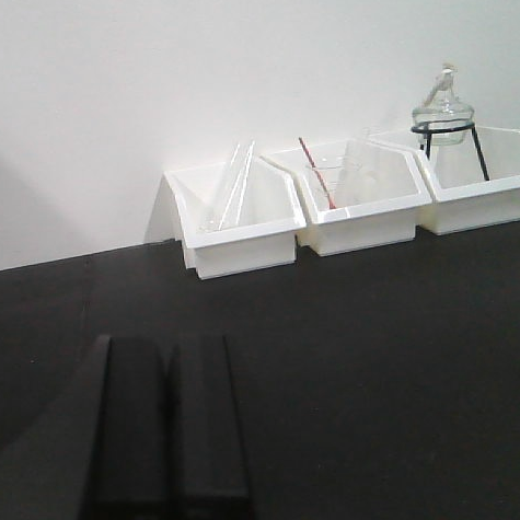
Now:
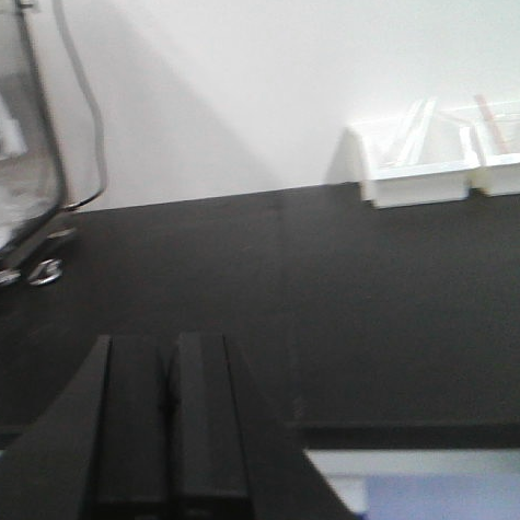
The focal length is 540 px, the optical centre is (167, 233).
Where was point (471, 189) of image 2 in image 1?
[301, 249]
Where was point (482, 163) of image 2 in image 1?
[308, 221]
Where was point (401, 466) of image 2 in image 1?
out of view
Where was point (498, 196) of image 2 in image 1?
[330, 256]
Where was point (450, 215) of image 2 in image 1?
[281, 287]
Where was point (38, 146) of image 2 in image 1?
out of view
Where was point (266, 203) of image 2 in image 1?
[73, 276]
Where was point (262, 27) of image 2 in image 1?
[49, 60]
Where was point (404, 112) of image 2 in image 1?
[223, 158]
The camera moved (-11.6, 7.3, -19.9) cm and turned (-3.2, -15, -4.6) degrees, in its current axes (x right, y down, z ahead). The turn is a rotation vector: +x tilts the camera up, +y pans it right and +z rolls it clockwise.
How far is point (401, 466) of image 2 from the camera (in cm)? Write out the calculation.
In image 1: out of view, so can't triangulate
Depth ≈ 40.0 cm
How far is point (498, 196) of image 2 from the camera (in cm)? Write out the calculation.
In image 1: (330, 256)
Lens distortion: small
With the camera's turn undone = (330, 256) rotated by (3.2, 15, 4.6) degrees = (500, 247)
Shift in y = 247 - 196 = 51 px
Pixels from centre = 247 - 233 = 14 px
Depth = (focal length · move down - pixels from centre · move ahead) / shift = (540 · 7.3 - 14 · (-19.9)) / 51 = (3942 - (-278.6)) / 51 = 4220.6 / 51 = 82.8 cm
